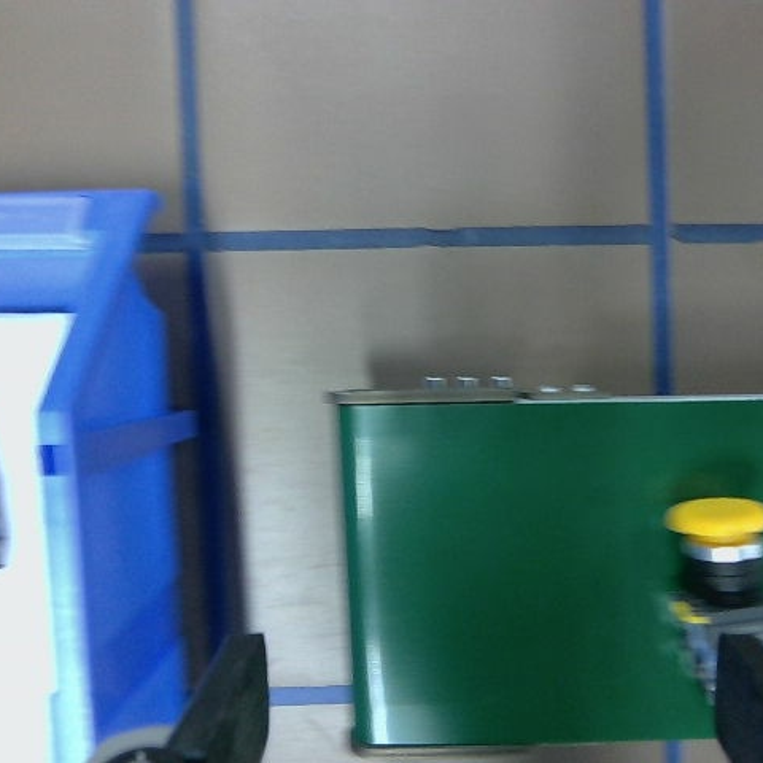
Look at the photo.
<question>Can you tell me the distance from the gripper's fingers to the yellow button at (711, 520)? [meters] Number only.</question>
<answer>0.182</answer>
